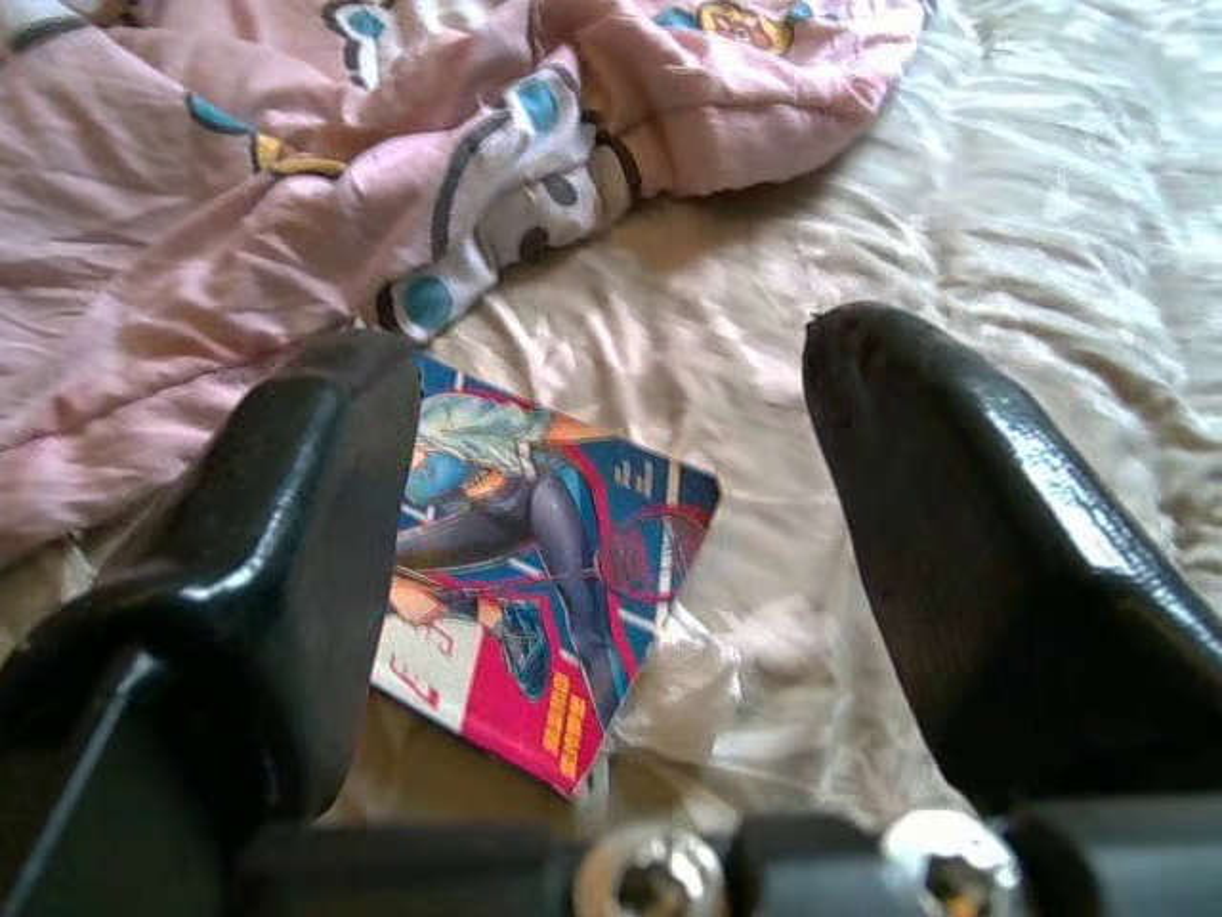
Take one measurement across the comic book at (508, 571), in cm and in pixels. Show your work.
Real span ~ 14.7 cm
Edge pixels: (444, 724), (572, 419)
Span in pixels = sqrt((572 - 444)**2 + (724 - 419)**2) = 331 px
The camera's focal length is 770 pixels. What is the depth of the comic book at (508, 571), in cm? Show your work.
Distance = focal length * real span / span in pixels = 770 * 14.7 / 331 = 34.2 cm
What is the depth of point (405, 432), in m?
0.093
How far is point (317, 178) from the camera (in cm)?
39.5
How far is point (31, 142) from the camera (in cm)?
37.7
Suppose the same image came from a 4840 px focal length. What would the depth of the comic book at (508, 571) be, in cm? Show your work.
Distance = focal length * real span / span in pixels = 4840 * 14.7 / 331 = 214.9 cm
